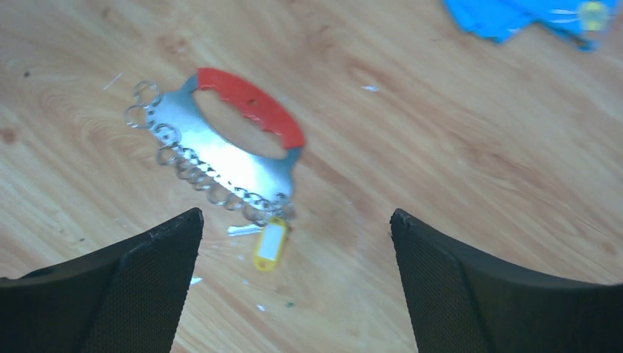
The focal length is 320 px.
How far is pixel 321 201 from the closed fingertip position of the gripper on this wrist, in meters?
0.13

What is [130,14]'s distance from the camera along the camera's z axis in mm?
294

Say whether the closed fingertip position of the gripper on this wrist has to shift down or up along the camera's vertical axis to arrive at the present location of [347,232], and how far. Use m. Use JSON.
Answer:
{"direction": "down", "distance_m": 0.031}

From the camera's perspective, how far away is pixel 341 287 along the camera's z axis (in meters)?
0.28

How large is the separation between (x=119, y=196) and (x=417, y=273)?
26.8 centimetres

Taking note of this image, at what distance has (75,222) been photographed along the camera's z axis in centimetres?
27.8

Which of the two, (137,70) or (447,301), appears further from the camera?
(137,70)

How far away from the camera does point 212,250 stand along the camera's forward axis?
0.28 m

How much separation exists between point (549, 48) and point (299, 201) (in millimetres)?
277

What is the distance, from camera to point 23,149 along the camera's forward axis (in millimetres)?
283

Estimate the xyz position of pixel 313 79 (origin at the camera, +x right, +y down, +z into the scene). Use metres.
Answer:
(0.004, -0.087, 0.291)

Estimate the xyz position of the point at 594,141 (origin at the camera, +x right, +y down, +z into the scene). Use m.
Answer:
(0.264, -0.031, 0.289)

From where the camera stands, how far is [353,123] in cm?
28.8

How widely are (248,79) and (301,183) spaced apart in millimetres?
107

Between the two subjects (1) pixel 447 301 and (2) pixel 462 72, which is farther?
(2) pixel 462 72

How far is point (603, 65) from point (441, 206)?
20.6cm

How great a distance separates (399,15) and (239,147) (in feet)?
0.64

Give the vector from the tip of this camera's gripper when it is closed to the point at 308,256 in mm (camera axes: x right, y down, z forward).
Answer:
(6, 52, 129)

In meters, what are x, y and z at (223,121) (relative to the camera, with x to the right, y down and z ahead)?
(-0.077, -0.048, 0.287)

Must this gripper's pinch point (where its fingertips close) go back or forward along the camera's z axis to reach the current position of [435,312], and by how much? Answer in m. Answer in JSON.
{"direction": "back", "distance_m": 0.052}

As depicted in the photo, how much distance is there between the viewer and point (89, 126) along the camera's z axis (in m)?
0.28

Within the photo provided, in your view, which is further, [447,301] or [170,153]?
[170,153]

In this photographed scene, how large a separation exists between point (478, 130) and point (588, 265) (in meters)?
0.15

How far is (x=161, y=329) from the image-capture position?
107 millimetres

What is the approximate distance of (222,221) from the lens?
0.918 ft
